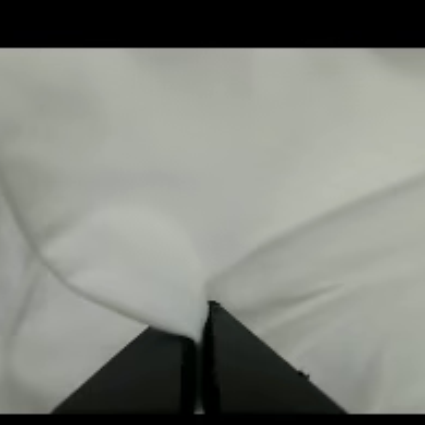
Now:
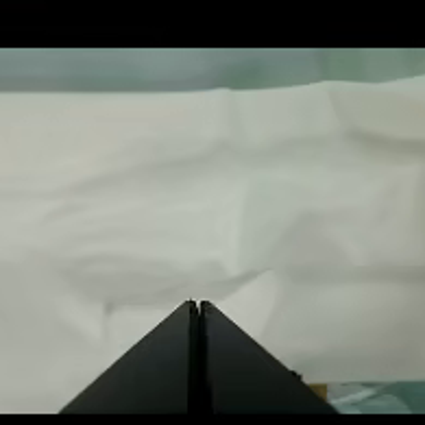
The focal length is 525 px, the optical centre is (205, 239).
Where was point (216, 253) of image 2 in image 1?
out of view
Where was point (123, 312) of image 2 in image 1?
out of view
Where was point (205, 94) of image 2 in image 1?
out of view
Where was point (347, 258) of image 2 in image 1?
out of view
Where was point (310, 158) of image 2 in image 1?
out of view
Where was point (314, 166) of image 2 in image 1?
out of view
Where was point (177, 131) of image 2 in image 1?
out of view
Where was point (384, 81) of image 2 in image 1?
out of view
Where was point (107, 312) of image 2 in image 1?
out of view
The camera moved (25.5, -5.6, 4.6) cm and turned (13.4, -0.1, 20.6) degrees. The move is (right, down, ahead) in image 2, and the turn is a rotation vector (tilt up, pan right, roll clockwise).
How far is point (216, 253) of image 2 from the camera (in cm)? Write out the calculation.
Match in image 1: out of view, so can't triangulate
Depth by eye ≈ 29.9 cm
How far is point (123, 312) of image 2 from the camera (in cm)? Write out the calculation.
Match in image 1: out of view, so can't triangulate
Depth by eye ≈ 27.3 cm
